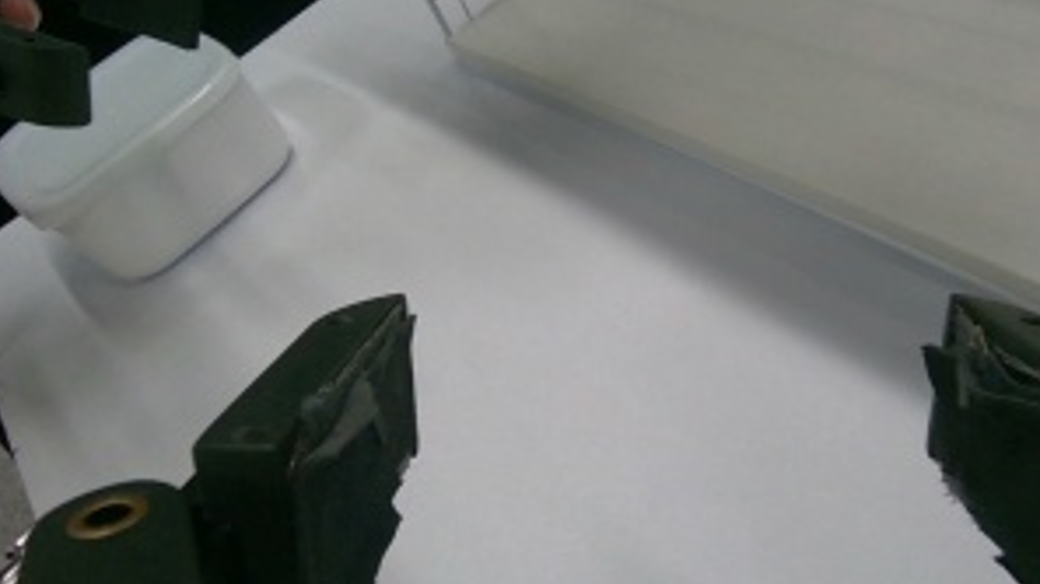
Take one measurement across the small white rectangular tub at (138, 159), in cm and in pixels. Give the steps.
Physical size ≈ 11.5 cm
Edges: (48, 228), (248, 82)
Apparent size = √((248 - 48)² + (228 - 82)²) = 248 px
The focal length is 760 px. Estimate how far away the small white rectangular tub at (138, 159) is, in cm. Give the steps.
Distance from the camera = focal length × physical size / apparent size = 760 × 11.5 / 248 = 35.2 cm
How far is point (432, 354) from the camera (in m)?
0.305
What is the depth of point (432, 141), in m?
0.390
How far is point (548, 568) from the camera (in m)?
0.238
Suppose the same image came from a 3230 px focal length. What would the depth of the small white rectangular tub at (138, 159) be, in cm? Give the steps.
Distance from the camera = focal length × physical size / apparent size = 3230 × 11.5 / 248 = 149.8 cm
